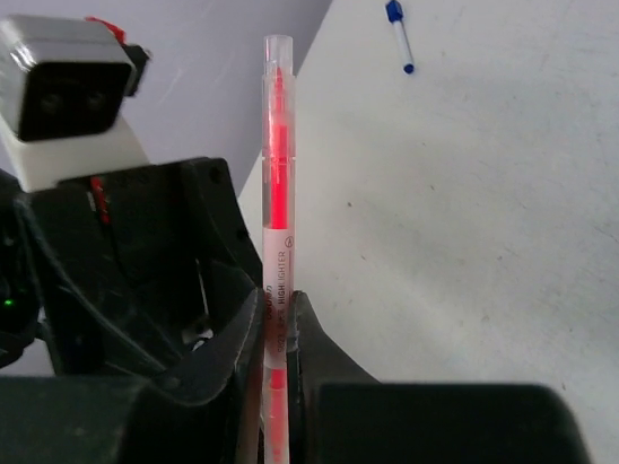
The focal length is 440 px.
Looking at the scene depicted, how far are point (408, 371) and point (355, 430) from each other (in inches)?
13.44

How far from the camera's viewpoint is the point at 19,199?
154mm

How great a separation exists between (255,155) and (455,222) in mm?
450

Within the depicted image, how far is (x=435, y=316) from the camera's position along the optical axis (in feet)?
1.15

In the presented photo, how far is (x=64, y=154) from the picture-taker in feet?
0.59

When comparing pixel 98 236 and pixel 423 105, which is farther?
pixel 423 105

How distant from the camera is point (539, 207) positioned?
12.18 inches

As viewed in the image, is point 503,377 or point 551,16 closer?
point 503,377

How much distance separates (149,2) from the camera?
0.58 metres

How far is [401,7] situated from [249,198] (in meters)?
0.32

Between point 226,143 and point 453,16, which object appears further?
point 226,143

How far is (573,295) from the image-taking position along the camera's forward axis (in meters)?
0.28

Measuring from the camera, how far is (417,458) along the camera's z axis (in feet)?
0.10

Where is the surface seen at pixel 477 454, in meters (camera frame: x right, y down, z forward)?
(0.012, 0.016, 0.031)

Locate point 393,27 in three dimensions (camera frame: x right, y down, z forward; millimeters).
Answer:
(92, -225, 498)

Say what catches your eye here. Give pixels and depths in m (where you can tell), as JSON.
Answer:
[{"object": "blue-capped pen", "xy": [398, 34], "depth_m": 0.478}, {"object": "pink highlighter pen", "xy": [277, 203], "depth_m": 0.133}, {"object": "clear cap", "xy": [277, 60]}]

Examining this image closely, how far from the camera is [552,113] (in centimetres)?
32.2

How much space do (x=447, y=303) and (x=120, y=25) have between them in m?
0.54
